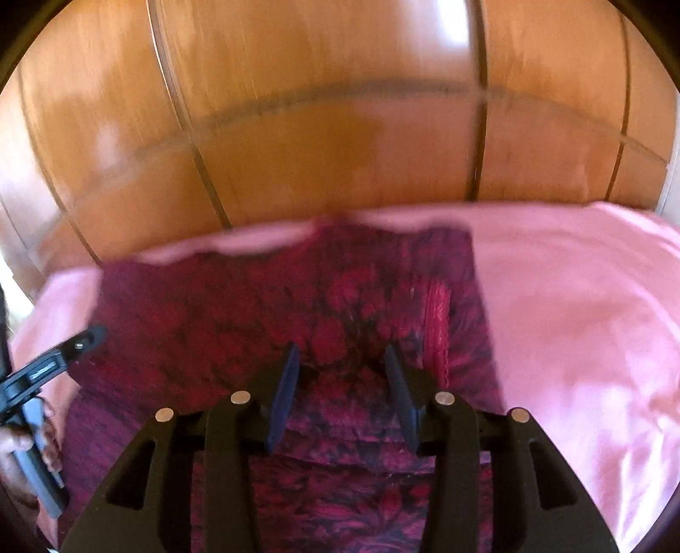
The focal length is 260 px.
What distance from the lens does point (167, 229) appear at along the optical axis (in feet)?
1.192

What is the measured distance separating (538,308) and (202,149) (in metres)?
0.420

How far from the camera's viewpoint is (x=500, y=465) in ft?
0.170

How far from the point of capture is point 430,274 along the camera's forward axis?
183mm

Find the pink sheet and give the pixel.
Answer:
[574,319]

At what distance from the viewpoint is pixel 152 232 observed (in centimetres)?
36.4

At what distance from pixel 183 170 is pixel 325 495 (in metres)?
0.390

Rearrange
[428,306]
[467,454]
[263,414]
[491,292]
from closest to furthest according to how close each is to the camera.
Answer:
1. [467,454]
2. [263,414]
3. [428,306]
4. [491,292]

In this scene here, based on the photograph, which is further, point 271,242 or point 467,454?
point 271,242

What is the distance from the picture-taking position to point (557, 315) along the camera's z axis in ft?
0.572

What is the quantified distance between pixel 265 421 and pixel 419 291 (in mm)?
109

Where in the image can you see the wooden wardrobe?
(340,127)

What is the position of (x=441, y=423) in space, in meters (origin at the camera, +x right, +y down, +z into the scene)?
(0.031, 0.040, 0.066)

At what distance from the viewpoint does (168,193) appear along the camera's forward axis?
0.315 meters

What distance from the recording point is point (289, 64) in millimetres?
212

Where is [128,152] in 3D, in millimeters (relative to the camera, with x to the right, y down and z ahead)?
(-298, -193, 251)

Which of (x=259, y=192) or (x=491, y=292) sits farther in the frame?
(x=259, y=192)

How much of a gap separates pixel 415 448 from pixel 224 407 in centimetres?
5.7

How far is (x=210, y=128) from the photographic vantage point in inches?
10.09
